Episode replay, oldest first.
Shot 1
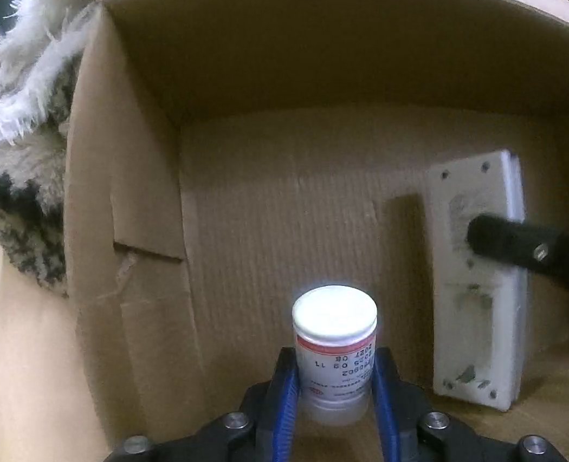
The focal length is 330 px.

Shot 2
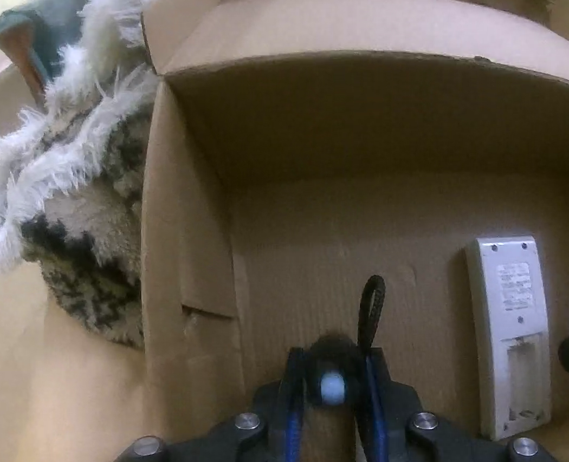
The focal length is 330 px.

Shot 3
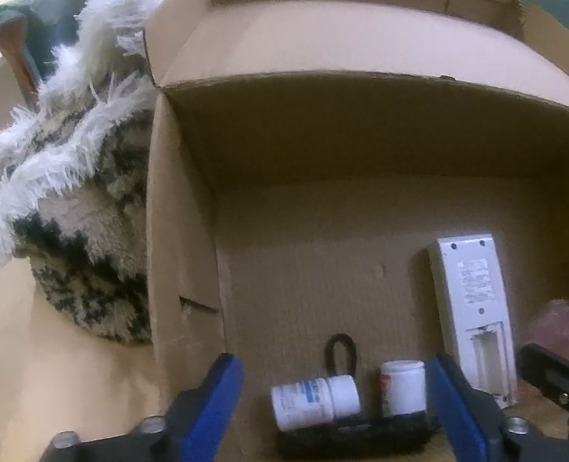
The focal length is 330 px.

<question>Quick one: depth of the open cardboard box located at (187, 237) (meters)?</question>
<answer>0.148 m</answer>
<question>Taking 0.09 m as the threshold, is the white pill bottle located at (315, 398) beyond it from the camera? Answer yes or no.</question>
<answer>yes</answer>
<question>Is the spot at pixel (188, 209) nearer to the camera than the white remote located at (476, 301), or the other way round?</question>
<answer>the spot at pixel (188, 209)</answer>
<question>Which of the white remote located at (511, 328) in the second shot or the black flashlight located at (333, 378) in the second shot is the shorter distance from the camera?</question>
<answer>the black flashlight</answer>
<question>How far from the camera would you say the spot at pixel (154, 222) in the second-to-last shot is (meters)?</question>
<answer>0.098 m</answer>
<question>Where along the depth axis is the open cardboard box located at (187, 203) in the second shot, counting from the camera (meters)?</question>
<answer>0.127 m</answer>
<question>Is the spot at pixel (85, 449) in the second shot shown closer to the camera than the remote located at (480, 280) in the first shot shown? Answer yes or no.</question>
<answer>no</answer>
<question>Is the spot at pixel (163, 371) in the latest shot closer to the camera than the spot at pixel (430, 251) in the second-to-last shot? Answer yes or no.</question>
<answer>yes</answer>
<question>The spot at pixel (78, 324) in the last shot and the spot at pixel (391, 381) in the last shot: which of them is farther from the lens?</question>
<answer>the spot at pixel (78, 324) in the last shot</answer>
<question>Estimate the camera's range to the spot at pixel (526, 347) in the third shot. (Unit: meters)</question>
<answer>0.116 m</answer>
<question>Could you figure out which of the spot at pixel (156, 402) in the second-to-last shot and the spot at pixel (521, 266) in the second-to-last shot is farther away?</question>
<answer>the spot at pixel (521, 266) in the second-to-last shot</answer>
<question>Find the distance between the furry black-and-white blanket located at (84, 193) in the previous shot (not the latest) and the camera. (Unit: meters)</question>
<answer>0.177 m</answer>
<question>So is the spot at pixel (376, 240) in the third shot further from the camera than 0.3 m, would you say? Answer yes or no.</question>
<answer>no</answer>
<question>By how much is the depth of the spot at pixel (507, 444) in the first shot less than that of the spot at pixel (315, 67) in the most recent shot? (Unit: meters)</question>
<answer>0.072 m</answer>
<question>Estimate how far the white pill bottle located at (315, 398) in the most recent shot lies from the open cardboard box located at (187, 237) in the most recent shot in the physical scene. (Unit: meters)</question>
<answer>0.106 m</answer>
